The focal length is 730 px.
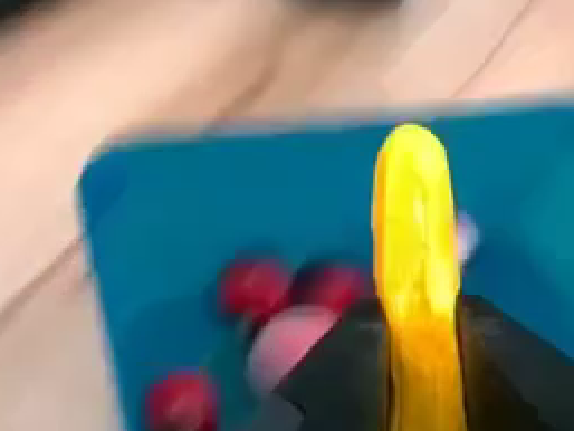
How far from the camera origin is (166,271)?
0.227 m

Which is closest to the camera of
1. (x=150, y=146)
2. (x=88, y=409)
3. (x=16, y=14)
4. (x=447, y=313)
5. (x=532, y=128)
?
(x=447, y=313)

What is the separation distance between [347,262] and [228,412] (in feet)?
0.225

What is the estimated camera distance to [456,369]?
93 millimetres

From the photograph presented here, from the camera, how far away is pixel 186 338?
0.234 metres

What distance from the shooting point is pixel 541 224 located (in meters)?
0.276

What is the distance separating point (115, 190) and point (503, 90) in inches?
8.98

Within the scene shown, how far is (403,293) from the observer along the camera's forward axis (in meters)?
0.096

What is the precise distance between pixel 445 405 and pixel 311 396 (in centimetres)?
2.6

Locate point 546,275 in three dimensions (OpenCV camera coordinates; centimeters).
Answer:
(10.2, 2.4, 27.7)

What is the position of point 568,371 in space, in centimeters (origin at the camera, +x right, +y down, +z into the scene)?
(3.1, 1.7, 7.7)

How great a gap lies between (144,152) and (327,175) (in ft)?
0.190

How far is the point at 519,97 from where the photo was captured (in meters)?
0.352

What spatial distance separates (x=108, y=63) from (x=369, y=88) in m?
0.115

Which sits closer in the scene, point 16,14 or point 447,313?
point 447,313

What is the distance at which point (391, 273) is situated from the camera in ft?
0.324

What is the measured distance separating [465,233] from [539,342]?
0.575 feet

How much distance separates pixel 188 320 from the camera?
9.37 inches

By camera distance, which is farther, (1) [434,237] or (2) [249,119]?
(2) [249,119]

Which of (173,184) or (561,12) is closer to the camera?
(173,184)

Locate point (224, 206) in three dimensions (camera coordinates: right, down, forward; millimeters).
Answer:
(-18, -3, 217)

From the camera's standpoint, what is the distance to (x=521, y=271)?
27.6cm

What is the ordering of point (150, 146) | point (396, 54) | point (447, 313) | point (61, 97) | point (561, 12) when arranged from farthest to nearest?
point (561, 12), point (396, 54), point (61, 97), point (150, 146), point (447, 313)
